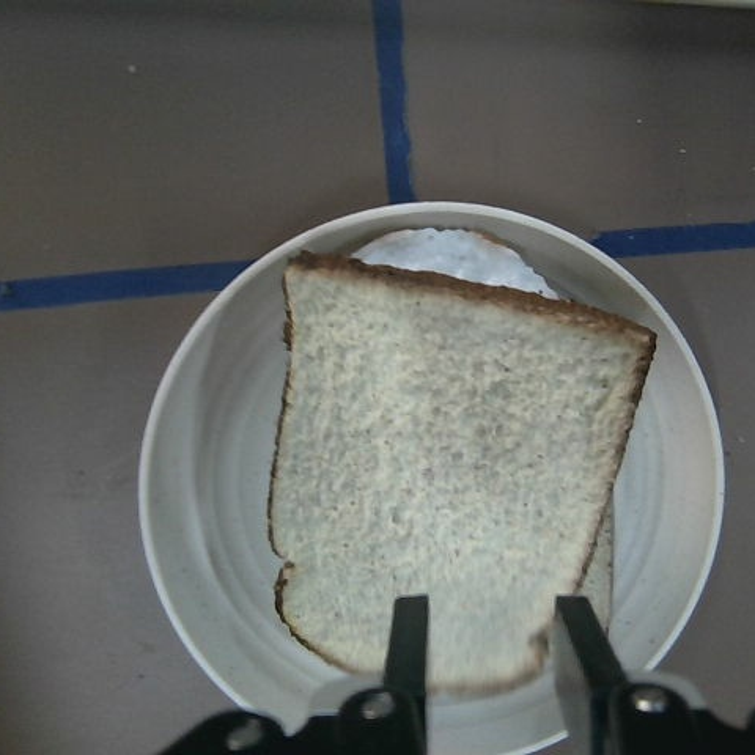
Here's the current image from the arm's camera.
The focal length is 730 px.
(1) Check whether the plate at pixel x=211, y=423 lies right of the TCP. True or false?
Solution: false
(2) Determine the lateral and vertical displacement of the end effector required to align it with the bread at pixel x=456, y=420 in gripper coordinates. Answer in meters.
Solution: 0.006 m to the left, 0.038 m up
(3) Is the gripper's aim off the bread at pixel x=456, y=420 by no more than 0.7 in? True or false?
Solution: false
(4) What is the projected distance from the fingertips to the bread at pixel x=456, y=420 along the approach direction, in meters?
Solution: about 0.063 m
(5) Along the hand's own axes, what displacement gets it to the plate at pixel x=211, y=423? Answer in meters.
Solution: 0.089 m to the left, 0.032 m up, 0.094 m forward
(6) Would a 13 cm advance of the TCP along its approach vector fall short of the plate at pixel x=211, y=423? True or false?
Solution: false
